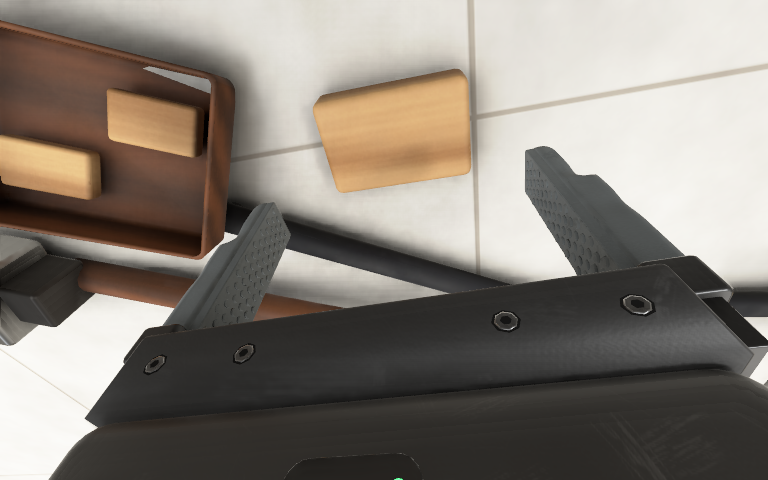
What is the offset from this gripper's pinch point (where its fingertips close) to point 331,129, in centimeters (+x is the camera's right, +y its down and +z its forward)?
(-3.7, -4.6, 4.6)

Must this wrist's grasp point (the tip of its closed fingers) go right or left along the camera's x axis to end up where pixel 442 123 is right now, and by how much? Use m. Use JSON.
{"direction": "right", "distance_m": 0.028}

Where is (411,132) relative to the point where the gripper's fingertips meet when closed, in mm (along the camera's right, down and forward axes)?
(11, -44, 46)

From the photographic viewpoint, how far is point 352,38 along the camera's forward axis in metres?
0.19

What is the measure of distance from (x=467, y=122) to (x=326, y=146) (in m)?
0.09

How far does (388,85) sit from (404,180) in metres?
0.06

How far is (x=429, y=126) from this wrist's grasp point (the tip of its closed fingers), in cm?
6.7

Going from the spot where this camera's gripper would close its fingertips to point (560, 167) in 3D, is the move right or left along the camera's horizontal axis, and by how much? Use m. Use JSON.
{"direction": "right", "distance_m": 0.057}

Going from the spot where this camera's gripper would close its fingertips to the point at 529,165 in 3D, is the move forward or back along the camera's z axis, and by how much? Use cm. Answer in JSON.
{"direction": "back", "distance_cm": 2.0}

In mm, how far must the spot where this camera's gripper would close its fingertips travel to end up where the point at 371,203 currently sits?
102

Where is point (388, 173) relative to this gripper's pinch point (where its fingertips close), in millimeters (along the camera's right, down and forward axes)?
(-3, -23, 62)

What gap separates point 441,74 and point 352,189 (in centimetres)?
8.7

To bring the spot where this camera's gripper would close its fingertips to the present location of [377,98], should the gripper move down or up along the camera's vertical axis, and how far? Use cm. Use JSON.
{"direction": "up", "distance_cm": 5.9}

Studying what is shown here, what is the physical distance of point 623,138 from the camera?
0.21 meters

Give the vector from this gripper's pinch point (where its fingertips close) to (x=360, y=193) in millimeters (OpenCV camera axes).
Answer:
(-23, -15, 96)

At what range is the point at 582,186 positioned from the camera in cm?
10.5

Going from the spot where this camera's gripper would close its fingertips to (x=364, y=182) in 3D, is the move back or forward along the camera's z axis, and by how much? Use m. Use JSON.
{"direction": "forward", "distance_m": 0.067}

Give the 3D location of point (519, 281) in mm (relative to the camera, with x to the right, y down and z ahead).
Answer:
(120, 37, 295)

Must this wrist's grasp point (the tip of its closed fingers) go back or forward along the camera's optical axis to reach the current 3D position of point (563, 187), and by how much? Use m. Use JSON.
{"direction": "back", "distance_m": 0.043}

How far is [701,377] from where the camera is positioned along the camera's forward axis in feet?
0.14
